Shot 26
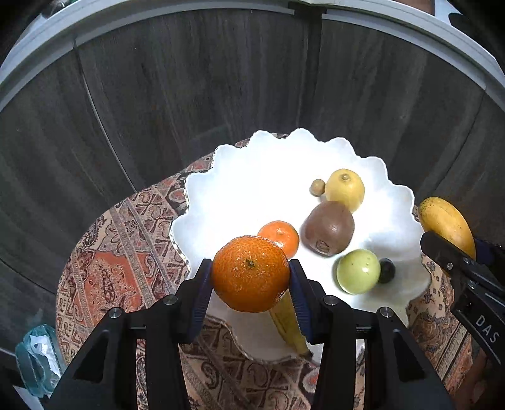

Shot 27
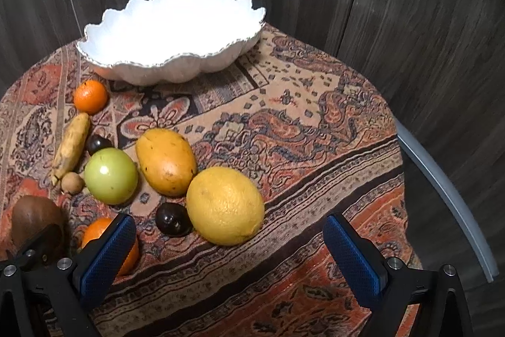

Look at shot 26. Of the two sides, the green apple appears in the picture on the right.
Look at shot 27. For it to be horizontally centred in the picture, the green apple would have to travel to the right.
